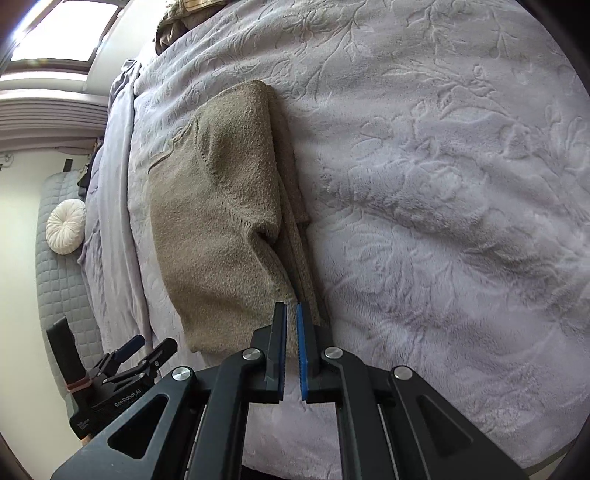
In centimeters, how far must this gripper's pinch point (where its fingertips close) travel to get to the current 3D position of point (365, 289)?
5.6

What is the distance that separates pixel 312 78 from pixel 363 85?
53 mm

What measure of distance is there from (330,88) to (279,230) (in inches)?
5.28

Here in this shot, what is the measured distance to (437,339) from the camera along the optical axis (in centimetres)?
11.3

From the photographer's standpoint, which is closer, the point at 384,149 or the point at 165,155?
the point at 384,149

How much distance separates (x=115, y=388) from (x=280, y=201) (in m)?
0.244

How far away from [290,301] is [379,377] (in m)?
0.092

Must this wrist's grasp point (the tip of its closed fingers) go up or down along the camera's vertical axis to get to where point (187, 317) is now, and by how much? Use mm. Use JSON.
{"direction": "down", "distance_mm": 44}

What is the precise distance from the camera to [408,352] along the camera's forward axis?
4.88 inches

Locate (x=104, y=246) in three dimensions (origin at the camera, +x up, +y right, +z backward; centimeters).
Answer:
(2.0, -64.4, -60.5)

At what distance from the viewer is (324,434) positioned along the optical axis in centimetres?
15.6

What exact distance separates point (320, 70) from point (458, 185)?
0.514 feet

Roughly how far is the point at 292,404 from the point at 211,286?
13.7 cm

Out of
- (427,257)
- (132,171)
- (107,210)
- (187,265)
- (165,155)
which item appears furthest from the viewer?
(107,210)

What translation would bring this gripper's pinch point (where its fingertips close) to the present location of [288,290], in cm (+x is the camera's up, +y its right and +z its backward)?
(1.0, -0.1, -2.7)

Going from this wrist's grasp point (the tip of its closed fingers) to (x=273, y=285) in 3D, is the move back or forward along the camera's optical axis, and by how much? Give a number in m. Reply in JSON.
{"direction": "forward", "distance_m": 0.031}

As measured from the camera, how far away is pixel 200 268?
0.213 m

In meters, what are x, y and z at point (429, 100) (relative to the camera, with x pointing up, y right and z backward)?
(0.107, 0.100, -0.110)

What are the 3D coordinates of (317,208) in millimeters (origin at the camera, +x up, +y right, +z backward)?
(34, 23, -177)

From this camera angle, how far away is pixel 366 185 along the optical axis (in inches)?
5.78

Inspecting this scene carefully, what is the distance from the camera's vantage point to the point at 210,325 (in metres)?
0.224

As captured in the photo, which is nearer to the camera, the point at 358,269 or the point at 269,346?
the point at 269,346

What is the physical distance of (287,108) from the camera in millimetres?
189

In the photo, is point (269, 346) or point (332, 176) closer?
point (269, 346)

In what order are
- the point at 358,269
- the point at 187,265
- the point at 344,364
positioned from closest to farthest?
the point at 344,364 → the point at 358,269 → the point at 187,265

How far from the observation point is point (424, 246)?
0.124 meters

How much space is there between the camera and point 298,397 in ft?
0.579
